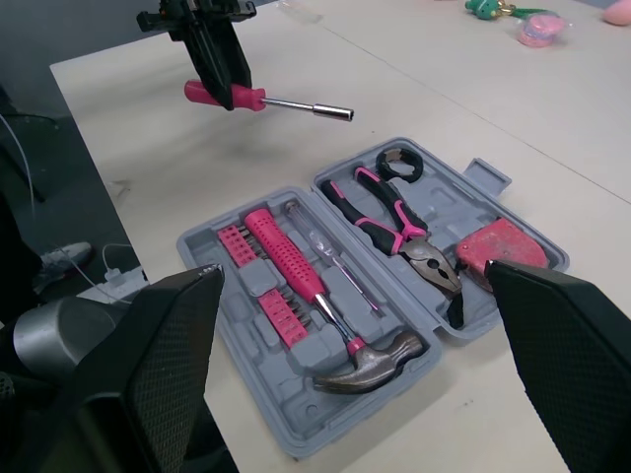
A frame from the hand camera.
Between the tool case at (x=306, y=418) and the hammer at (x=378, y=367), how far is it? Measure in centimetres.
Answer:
6 cm
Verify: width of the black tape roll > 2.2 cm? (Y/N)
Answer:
Y
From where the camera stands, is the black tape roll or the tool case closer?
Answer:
the tool case
